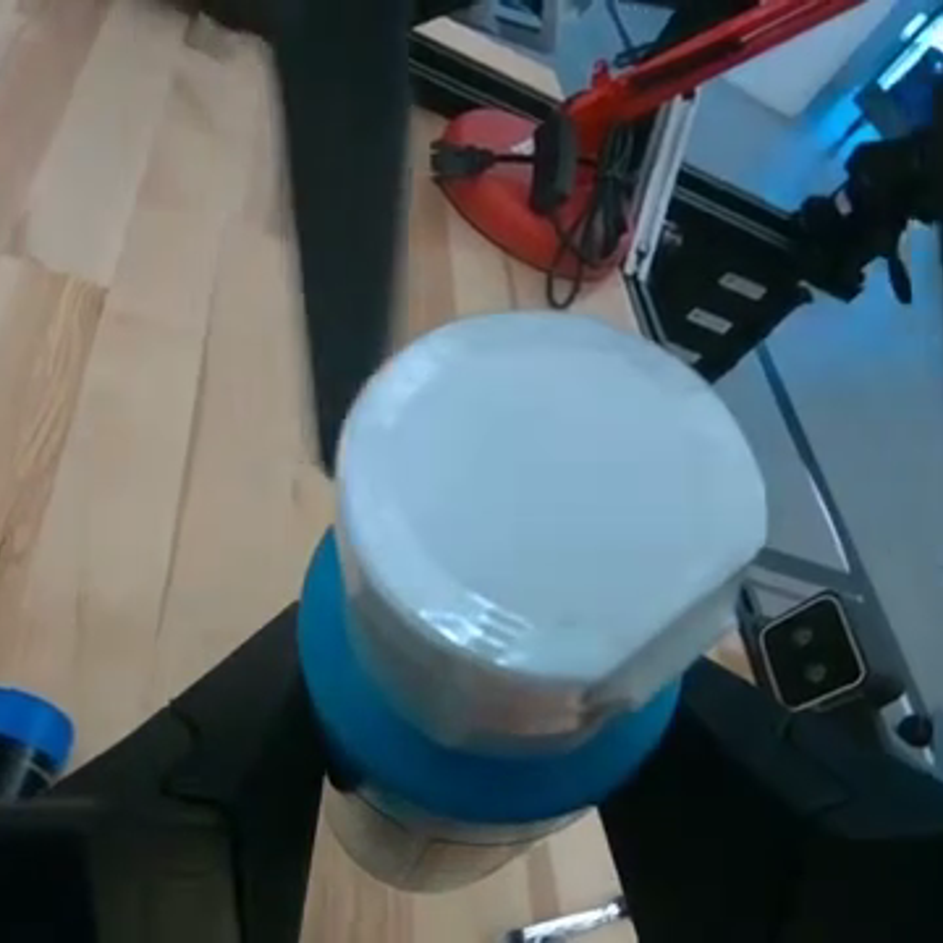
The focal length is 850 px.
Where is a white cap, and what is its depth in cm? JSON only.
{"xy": [554, 512], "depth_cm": 5.1}
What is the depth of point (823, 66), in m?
4.155
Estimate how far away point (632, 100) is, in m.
0.531
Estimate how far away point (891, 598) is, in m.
2.120
